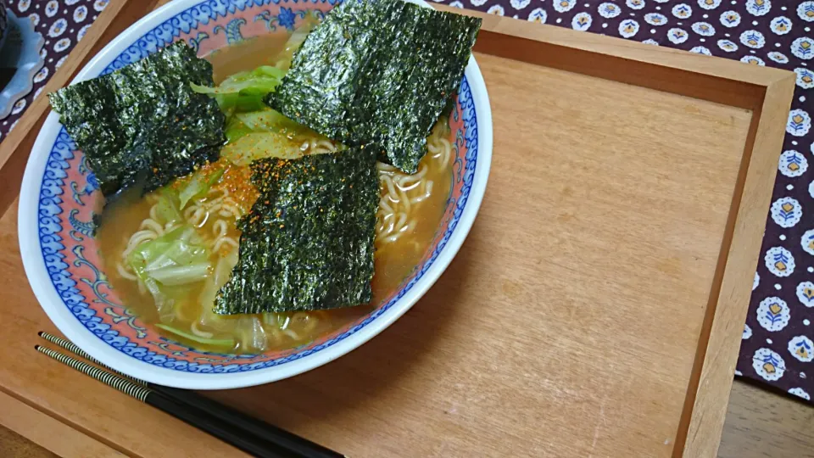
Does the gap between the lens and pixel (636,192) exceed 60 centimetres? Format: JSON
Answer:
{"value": false}
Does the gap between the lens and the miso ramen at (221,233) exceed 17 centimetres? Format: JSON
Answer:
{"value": true}
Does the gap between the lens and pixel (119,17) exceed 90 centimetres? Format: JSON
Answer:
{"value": false}
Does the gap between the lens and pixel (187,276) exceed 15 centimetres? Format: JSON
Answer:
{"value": true}
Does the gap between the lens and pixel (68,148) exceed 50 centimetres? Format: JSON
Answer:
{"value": false}
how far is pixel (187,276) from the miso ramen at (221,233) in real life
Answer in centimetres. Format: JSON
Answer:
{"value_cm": 2.5}
